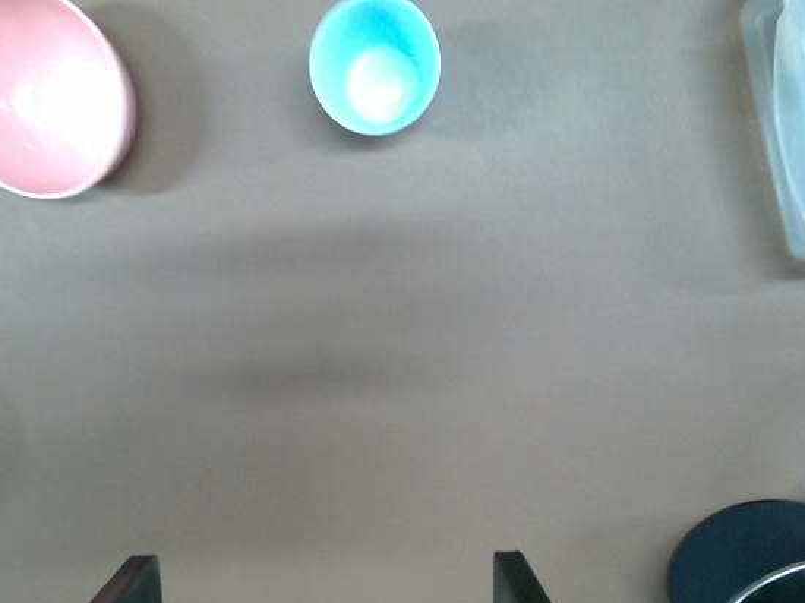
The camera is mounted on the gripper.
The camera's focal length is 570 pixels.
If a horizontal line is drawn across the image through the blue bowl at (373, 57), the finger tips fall below it.
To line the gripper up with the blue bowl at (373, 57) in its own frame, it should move 0.018 metres right and 0.241 metres up.
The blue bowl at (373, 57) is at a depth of 0.399 metres.
